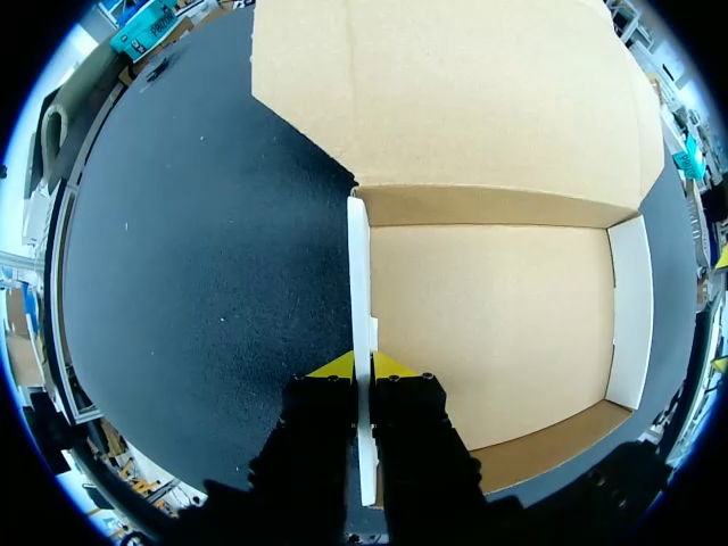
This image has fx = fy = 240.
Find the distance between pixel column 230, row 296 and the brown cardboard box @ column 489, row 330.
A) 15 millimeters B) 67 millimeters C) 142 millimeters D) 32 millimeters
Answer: C
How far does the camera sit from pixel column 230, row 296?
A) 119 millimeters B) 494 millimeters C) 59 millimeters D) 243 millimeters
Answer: A
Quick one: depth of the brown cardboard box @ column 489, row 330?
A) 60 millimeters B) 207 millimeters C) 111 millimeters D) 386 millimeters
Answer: C
